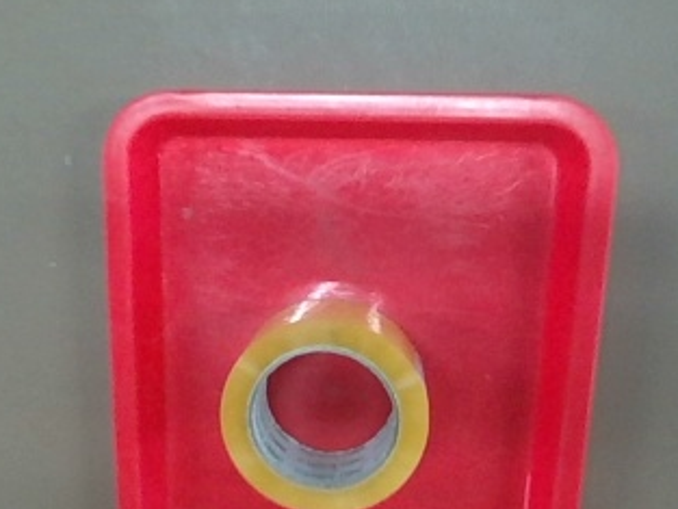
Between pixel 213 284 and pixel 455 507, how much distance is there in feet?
0.648

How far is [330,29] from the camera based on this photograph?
0.458m

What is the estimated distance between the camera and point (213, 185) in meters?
0.473

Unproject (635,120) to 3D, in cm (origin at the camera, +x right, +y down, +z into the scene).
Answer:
(15.4, -6.9, 45.6)

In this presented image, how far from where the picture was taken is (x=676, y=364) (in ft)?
1.560

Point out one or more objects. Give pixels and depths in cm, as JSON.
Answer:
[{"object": "tray", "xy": [178, 254], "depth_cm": 48.2}, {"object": "tape", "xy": [323, 408], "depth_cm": 49.2}]

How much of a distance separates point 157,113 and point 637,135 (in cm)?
25.2

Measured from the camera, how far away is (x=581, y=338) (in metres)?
0.451

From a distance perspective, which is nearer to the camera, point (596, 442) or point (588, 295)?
point (588, 295)

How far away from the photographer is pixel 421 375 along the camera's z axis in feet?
1.488

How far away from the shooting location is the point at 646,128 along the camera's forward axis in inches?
17.96

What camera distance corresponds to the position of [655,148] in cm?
45.7

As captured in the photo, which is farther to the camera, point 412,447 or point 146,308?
point 146,308

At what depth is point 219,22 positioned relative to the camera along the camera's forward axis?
1.511 ft

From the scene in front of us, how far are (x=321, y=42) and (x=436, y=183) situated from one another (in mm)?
97

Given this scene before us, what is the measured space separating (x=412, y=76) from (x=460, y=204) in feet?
0.238

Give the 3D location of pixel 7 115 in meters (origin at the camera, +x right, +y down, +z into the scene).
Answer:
(-0.189, -0.079, 0.476)
